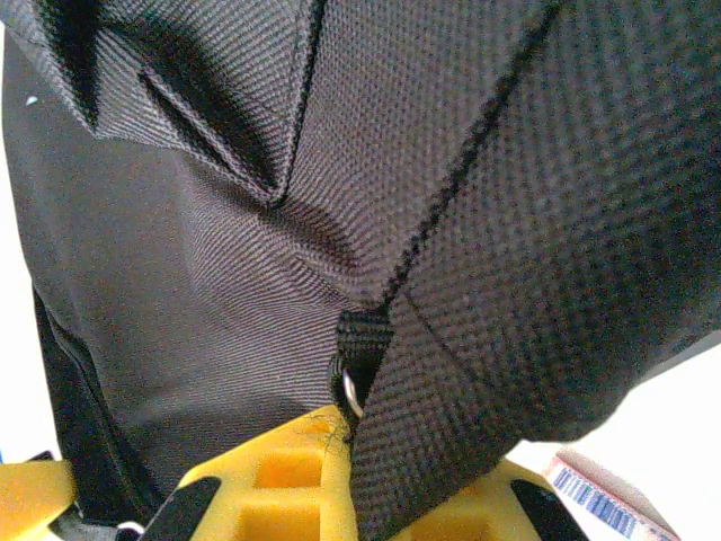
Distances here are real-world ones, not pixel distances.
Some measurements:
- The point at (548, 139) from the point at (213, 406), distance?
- 0.15 meters
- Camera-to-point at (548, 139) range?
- 0.04 meters
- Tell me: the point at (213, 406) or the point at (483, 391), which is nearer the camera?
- the point at (483, 391)
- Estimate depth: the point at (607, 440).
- 0.17 meters
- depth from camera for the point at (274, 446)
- 0.07 meters
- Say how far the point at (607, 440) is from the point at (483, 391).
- 0.16 meters
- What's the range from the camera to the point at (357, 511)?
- 0.06 meters
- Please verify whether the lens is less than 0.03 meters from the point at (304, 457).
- no
